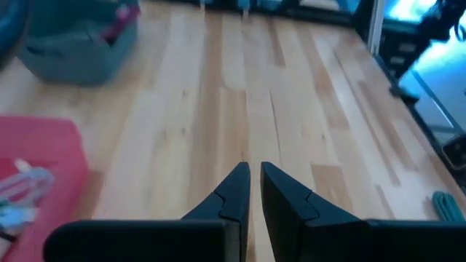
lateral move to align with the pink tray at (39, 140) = left 0.222 m
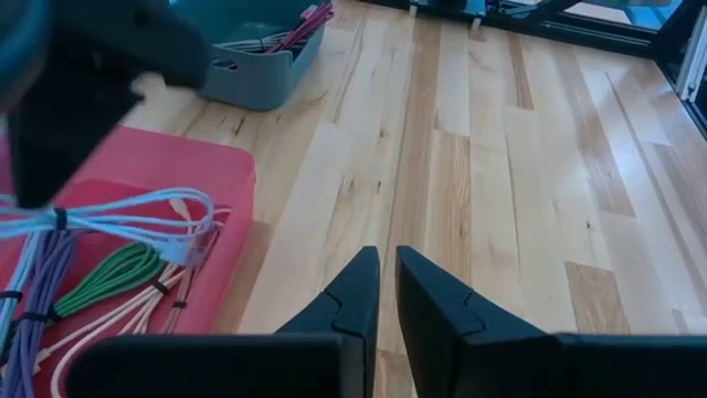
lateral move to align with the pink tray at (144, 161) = left 0.190 m
